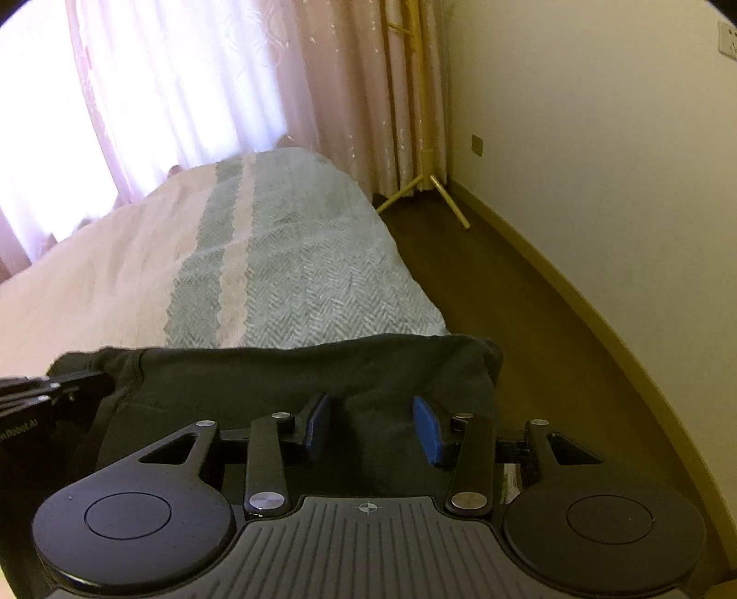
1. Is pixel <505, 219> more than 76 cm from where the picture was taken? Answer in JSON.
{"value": true}
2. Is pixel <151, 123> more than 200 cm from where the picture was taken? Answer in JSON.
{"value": false}
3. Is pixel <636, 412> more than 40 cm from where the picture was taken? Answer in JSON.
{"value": true}
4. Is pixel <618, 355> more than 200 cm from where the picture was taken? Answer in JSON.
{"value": false}
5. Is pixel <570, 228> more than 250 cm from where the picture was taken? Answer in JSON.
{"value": false}
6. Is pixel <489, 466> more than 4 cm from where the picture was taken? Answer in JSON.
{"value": true}
